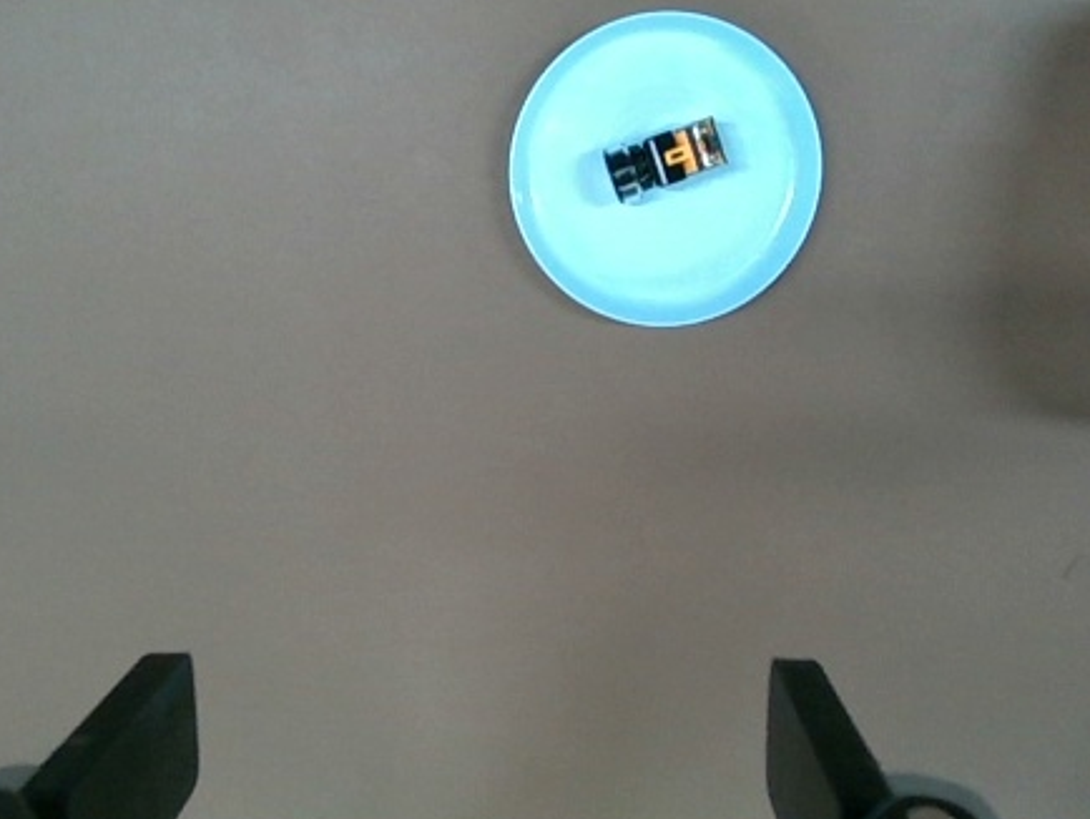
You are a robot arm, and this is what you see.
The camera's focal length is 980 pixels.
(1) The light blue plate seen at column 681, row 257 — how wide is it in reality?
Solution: 18.5cm
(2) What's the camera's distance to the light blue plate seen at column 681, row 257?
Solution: 59.8cm
